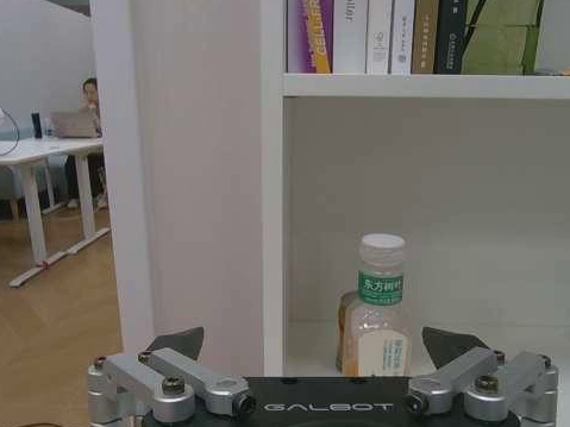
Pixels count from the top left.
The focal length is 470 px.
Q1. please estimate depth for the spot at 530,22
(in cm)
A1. 47.6 centimeters.

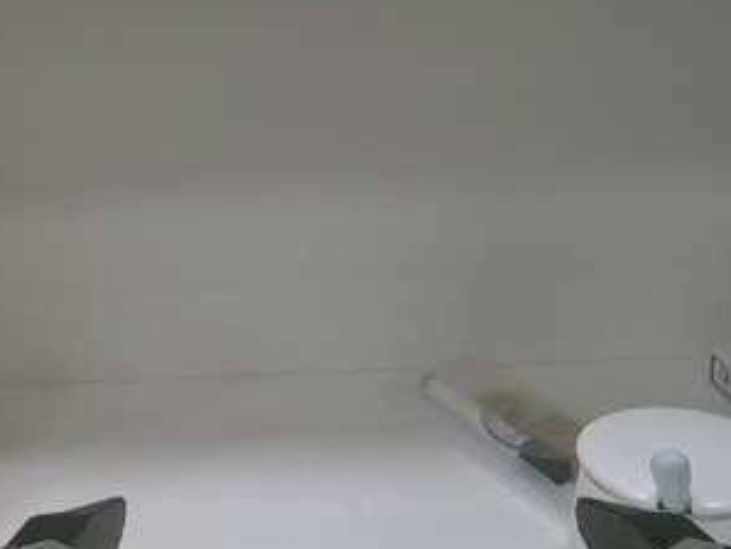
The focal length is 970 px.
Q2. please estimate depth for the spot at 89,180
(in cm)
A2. 66.8 centimeters.

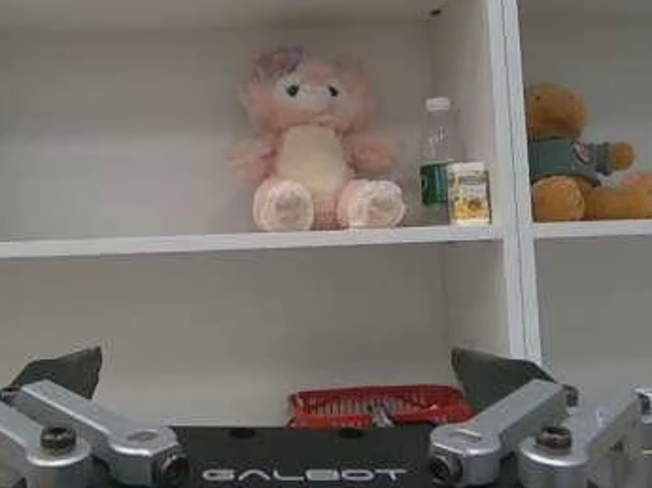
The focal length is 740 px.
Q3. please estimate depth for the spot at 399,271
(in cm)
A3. 115.8 centimeters.

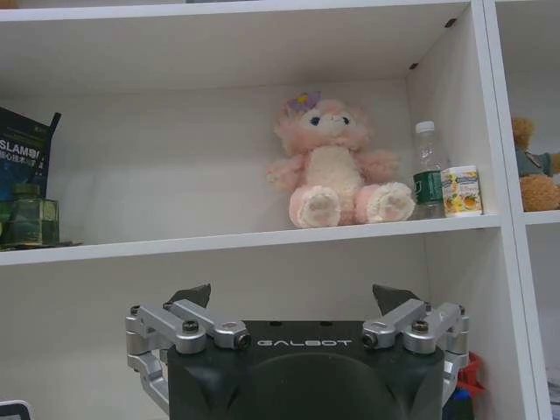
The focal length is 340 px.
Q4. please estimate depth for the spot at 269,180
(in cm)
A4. 60.2 centimeters.

